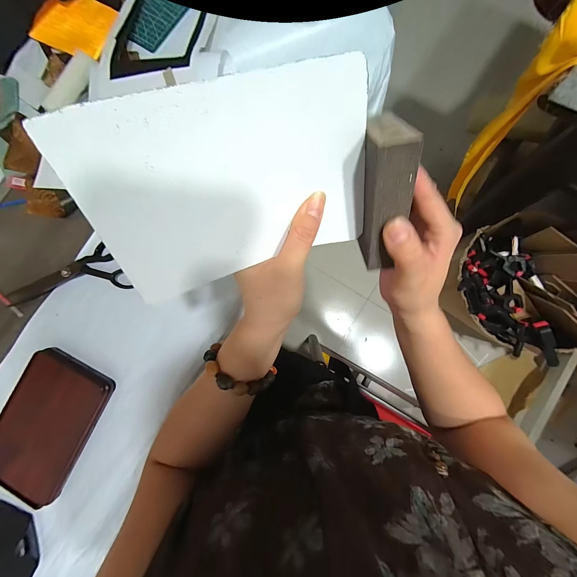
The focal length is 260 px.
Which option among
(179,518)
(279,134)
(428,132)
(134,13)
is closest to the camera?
(279,134)

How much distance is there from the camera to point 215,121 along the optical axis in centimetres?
14.6

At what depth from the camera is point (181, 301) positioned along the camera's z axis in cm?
41.2

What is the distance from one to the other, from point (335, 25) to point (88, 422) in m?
0.748

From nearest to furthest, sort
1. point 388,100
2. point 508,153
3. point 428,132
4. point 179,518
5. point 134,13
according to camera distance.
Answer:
1. point 179,518
2. point 134,13
3. point 508,153
4. point 428,132
5. point 388,100

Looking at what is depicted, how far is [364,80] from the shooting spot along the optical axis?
0.516 ft

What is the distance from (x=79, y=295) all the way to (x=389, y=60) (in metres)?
0.659

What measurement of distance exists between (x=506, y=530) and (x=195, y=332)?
1.286 ft

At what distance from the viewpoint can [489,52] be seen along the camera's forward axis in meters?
1.289

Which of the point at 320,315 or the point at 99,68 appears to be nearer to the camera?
the point at 99,68

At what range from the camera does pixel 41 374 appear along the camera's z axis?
0.399m

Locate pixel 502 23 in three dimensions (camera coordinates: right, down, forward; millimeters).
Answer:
(979, -1209, 1209)

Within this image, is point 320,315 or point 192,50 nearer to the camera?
point 192,50

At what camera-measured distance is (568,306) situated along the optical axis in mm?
692

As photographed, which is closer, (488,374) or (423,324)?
(423,324)

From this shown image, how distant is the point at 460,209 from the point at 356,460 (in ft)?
3.938

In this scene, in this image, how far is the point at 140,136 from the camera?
0.137 metres

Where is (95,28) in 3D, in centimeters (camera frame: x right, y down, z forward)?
(-35.1, -47.4, 48.2)

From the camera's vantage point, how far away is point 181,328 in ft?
1.365

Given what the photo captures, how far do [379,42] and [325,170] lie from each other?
1.417 feet

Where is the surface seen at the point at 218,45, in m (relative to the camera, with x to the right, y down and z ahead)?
(-0.114, -0.397, 0.432)

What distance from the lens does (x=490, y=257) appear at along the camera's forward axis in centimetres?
83.6

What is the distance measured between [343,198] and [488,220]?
854 millimetres
